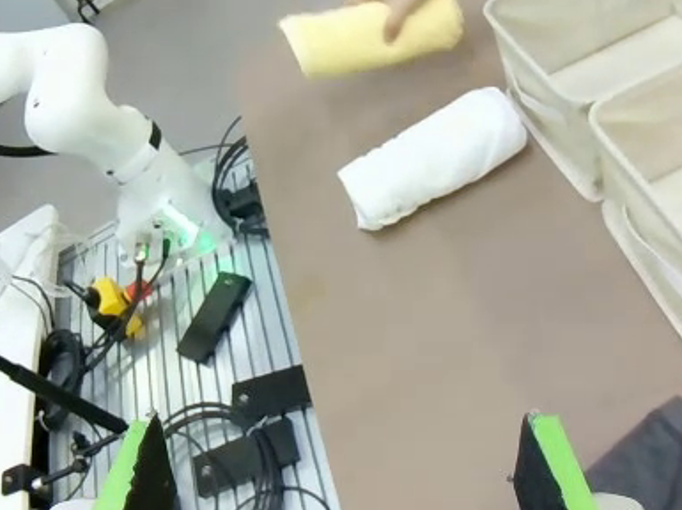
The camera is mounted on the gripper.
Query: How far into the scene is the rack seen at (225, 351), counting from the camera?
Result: around 93.5 cm
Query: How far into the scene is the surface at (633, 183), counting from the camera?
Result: around 48.4 cm
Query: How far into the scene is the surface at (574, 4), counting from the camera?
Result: around 69.5 cm
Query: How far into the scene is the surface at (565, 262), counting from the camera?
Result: around 61.8 cm
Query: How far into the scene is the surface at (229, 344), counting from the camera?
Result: around 94.2 cm
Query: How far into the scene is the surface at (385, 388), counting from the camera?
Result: around 62.5 cm
